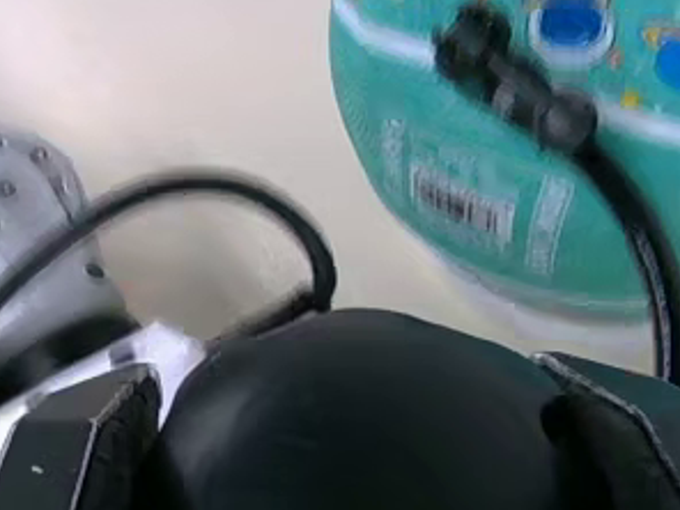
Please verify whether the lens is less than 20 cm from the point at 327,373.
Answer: Yes.
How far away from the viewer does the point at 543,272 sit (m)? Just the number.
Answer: 0.236
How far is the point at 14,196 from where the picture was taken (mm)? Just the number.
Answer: 251
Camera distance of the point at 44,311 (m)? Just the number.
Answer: 0.238
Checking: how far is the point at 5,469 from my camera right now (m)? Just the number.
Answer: 0.069
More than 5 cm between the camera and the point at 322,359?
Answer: Yes.
